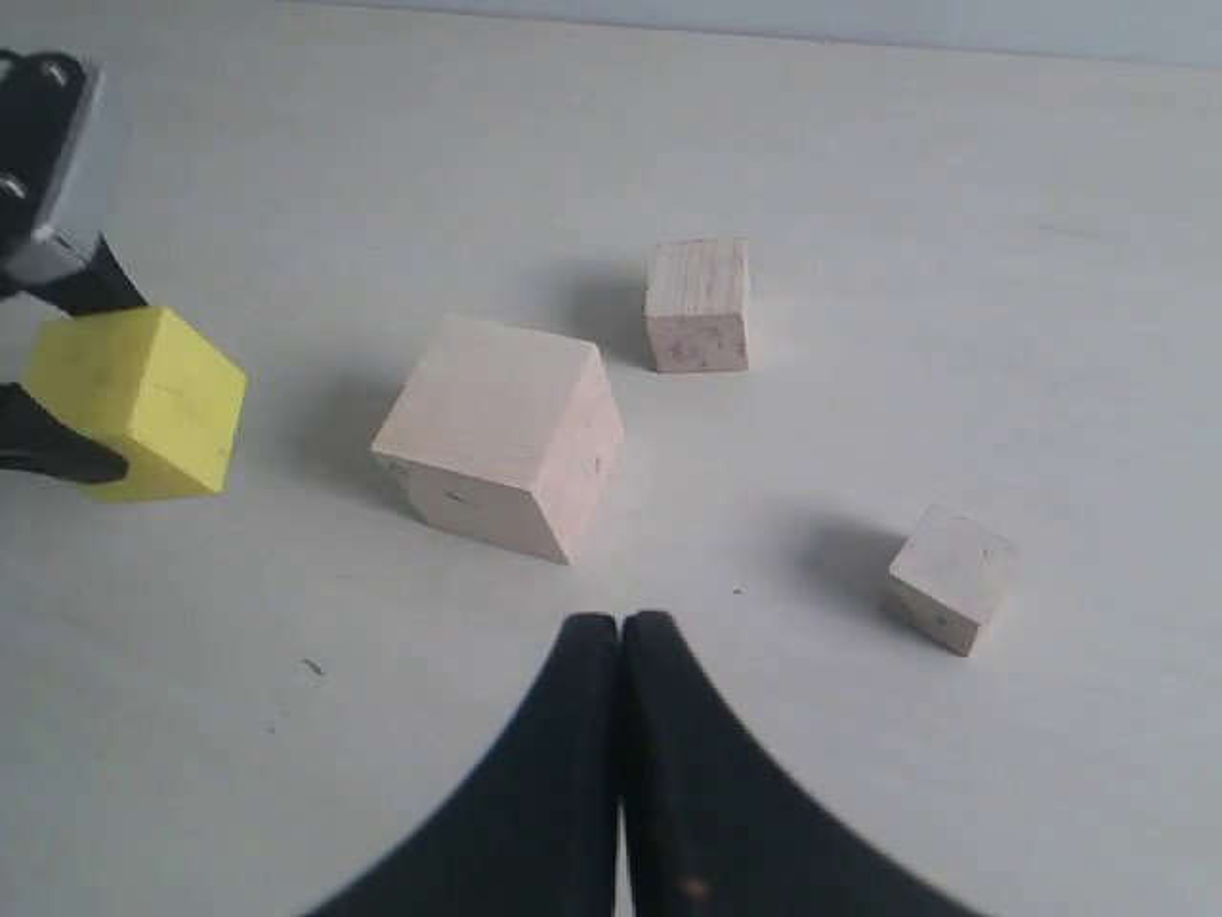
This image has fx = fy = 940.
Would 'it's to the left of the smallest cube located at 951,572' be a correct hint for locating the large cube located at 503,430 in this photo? yes
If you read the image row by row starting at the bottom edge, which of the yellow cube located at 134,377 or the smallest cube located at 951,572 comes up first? the smallest cube
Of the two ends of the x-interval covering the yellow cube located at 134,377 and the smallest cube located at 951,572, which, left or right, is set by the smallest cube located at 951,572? right
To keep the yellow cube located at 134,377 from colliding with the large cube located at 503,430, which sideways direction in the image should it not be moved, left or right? right
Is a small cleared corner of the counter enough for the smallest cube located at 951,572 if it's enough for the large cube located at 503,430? yes
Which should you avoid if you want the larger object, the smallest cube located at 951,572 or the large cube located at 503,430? the smallest cube
